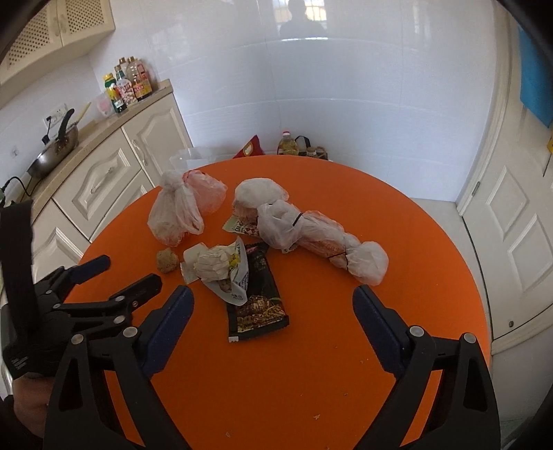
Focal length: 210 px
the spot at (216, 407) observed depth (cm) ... 12.7
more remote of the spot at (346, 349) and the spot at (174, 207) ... spot at (174, 207)
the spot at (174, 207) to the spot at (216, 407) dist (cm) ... 20.8
